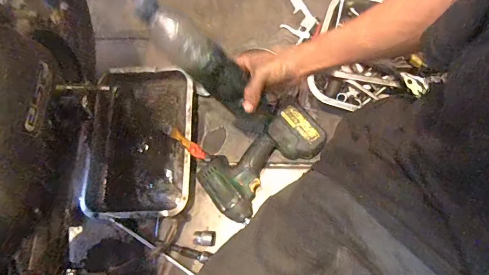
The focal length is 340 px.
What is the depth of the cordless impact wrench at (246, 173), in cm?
66.2
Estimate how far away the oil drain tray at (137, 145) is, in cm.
69.3
